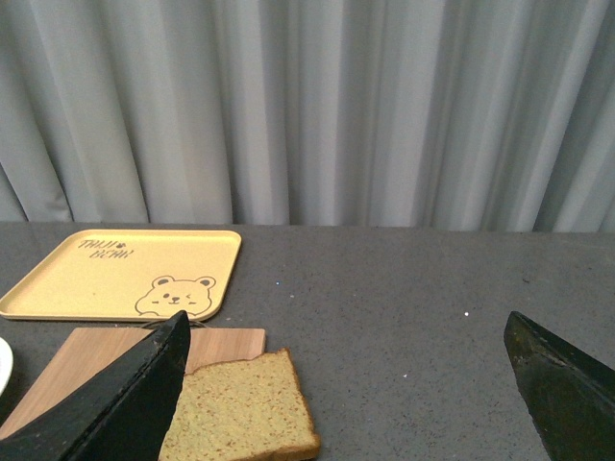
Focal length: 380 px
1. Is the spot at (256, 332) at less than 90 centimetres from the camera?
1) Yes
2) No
1
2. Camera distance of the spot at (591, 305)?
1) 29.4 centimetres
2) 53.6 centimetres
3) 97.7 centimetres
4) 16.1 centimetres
2
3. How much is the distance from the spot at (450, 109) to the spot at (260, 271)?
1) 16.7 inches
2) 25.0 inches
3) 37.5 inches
1
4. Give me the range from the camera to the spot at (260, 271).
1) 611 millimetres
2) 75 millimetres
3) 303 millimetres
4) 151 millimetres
1
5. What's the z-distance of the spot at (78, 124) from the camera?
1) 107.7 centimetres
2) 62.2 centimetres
2
